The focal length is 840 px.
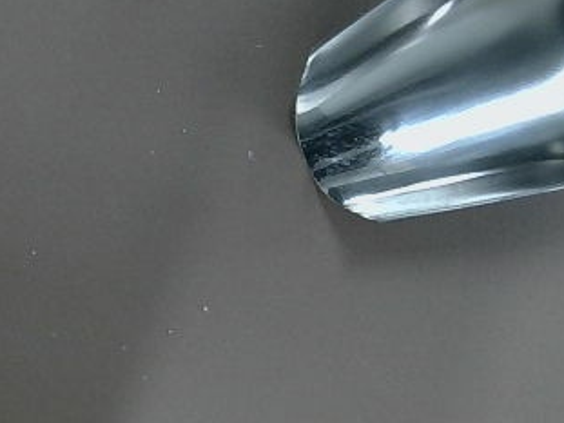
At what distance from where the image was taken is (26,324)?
1.048ft

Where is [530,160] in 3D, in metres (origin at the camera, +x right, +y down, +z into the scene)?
(0.091, -0.018, 0.315)

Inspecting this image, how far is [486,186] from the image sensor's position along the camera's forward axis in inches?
12.37

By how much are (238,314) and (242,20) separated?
0.381 feet

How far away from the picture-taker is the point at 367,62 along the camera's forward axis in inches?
12.60

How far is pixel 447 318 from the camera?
33.2 cm

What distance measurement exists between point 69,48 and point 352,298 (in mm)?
149

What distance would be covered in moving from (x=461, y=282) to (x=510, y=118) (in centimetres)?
6.5

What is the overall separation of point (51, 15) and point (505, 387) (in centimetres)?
23.0

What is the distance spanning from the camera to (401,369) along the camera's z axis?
1.079 ft

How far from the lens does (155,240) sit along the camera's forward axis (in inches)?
12.82

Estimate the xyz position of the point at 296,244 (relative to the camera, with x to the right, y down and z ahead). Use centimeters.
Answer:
(0.6, 1.3, 33.0)

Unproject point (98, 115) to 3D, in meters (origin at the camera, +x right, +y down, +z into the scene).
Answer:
(-0.072, -0.038, 0.328)

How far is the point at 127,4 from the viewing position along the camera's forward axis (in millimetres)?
332

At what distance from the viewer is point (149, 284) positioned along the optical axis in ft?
1.064

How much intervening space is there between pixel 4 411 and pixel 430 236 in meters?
0.180

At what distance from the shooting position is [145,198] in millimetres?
327

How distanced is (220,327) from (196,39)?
0.114m
